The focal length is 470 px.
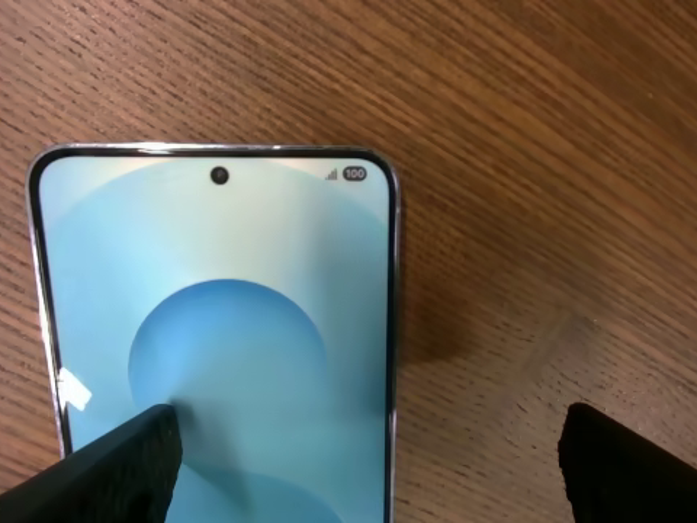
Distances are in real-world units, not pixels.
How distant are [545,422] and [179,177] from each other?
0.349ft

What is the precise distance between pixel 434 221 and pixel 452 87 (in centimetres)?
3.0

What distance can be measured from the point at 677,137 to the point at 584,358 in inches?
2.34

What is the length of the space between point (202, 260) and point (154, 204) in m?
0.01

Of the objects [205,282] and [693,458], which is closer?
[205,282]

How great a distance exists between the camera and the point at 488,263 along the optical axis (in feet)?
0.36

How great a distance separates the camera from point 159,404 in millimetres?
97

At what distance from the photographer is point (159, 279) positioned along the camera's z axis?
9.5cm

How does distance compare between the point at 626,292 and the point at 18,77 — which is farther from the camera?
the point at 626,292

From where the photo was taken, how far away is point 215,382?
0.10 meters

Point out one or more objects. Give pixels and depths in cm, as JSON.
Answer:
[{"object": "flat white-edged phone", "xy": [214, 291], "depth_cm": 9.6}, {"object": "wooden table", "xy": [635, 175], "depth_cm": 11.1}]

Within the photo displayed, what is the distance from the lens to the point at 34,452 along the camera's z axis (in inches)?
4.21

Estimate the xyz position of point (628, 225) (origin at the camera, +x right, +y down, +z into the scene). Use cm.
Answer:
(7.0, -0.9, 11.3)

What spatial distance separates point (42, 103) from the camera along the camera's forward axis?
9.4 centimetres

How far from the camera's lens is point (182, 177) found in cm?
9.1

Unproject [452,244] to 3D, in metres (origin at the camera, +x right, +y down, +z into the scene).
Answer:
(0.024, -0.004, 0.109)

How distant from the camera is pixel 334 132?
3.99 inches
